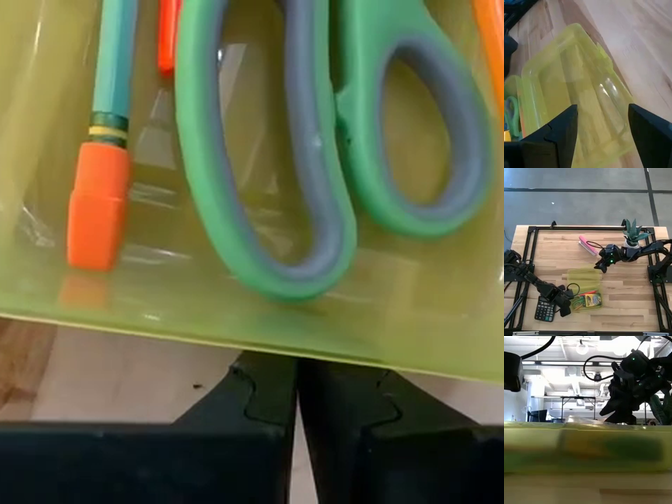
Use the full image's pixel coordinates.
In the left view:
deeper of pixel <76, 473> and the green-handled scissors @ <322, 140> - The green-handled scissors @ <322, 140>.
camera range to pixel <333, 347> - 8.4 cm.
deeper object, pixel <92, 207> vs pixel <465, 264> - Pixel <465, 264>.
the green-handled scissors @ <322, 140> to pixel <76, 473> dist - 8.9 cm.
